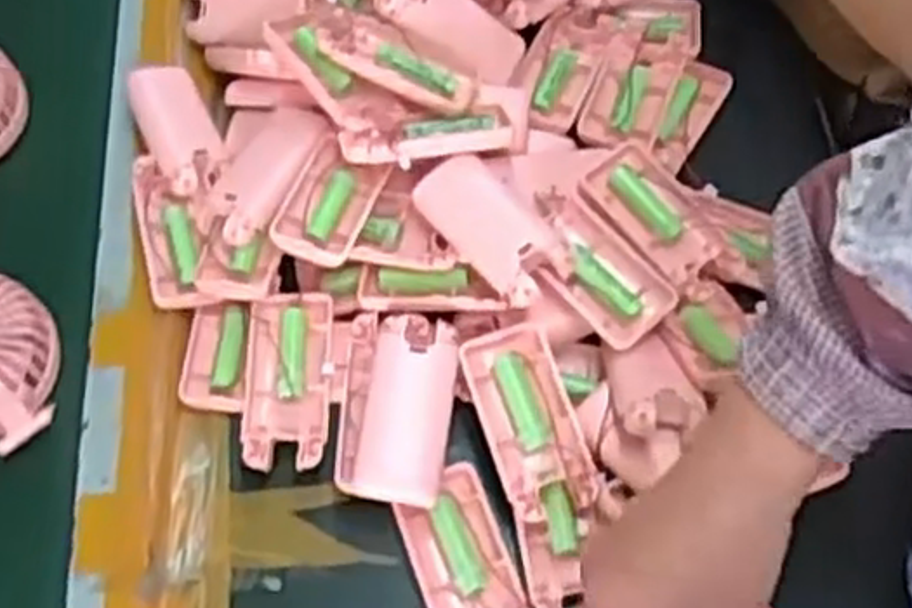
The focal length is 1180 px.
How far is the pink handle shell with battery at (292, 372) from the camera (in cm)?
62.9
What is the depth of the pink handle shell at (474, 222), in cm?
62.7
